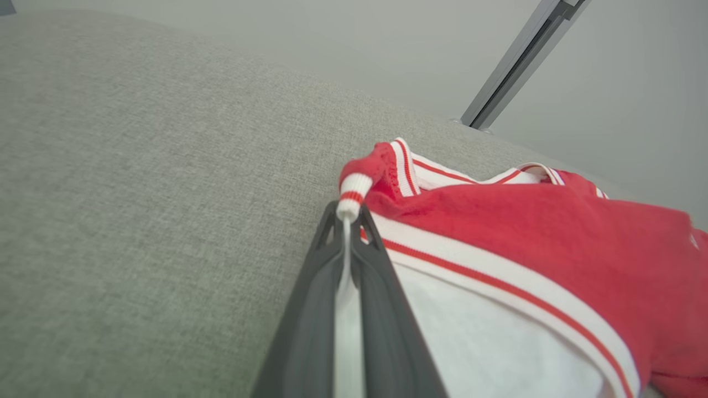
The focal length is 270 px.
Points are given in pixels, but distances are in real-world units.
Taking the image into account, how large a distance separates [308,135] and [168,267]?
113 mm

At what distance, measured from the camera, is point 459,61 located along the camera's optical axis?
0.50m

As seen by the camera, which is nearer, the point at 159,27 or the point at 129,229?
the point at 129,229

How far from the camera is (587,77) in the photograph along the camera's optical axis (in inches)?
19.27

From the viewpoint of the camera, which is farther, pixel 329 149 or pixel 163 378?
pixel 329 149

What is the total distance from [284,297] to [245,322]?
0.02 meters

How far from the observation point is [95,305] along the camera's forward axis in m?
0.09

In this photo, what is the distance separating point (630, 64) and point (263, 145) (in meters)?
0.66

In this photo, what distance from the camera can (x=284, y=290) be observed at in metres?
0.11

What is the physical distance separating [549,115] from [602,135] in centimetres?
13.6

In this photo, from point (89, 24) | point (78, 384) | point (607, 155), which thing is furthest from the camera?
point (607, 155)

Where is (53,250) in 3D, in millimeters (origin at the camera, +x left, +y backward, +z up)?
(109, -93, -22)

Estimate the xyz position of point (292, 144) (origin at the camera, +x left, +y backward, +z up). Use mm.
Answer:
(38, -171, 29)

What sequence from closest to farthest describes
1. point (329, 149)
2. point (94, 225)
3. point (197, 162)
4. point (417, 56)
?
point (94, 225)
point (197, 162)
point (329, 149)
point (417, 56)

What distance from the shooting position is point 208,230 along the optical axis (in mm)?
114

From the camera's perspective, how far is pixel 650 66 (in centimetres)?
45.8

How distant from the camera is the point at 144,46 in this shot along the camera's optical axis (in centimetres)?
21.2

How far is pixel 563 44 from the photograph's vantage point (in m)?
0.46

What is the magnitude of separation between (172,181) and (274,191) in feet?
0.16

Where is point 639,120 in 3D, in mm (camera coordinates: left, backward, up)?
(-591, -528, 143)

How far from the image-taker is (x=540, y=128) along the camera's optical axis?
22.58 inches

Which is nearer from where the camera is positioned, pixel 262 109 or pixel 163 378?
pixel 163 378

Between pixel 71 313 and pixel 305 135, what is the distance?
0.14 m
